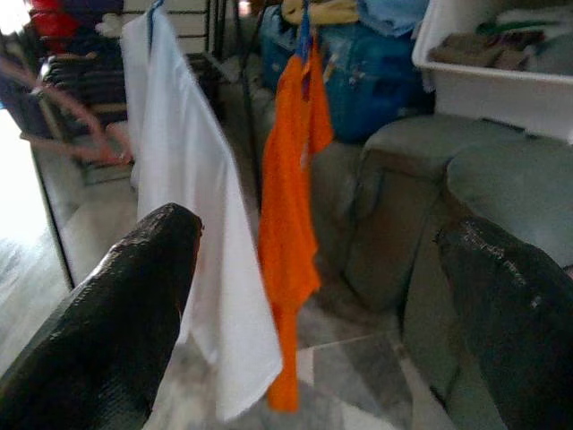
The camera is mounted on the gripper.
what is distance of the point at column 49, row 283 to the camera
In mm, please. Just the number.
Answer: 1093
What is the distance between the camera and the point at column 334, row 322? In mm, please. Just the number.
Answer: 971
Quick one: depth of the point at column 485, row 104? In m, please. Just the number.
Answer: 0.831
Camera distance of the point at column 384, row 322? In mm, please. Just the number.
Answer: 975
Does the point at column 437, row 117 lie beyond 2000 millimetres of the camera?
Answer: no
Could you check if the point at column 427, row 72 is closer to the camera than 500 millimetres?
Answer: no
